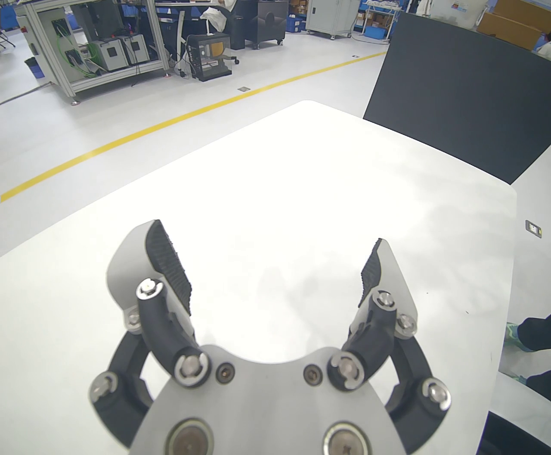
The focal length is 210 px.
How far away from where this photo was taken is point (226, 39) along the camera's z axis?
7.918 ft

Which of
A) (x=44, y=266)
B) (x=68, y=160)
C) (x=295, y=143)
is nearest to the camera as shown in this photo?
(x=44, y=266)

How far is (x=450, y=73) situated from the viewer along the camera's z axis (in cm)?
73.0

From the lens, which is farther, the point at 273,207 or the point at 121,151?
the point at 121,151

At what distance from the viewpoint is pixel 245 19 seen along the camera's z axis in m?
3.271

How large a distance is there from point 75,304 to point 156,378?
14.7cm

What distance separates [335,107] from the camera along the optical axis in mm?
2149

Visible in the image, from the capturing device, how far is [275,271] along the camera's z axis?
283 mm

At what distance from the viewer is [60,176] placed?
1.355m

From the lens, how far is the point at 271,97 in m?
2.217

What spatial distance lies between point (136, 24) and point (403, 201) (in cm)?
367.6

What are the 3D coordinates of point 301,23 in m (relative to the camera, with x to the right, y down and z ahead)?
(0.807, -5.123, 4.810)

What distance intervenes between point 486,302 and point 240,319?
332 millimetres

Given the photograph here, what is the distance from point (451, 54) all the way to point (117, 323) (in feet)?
4.133

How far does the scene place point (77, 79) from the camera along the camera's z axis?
6.439ft

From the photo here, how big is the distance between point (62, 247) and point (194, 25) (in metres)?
3.224

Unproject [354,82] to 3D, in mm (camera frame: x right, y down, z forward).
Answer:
(1148, -1970, 2664)

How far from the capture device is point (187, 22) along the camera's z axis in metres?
2.274

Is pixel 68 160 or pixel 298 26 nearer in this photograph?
pixel 68 160

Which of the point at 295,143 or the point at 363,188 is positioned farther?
the point at 295,143

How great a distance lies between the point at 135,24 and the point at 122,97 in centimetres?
126.8

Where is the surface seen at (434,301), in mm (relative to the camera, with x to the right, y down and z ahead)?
(218, 93, 261)

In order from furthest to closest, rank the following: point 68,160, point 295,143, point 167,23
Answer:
point 167,23
point 68,160
point 295,143
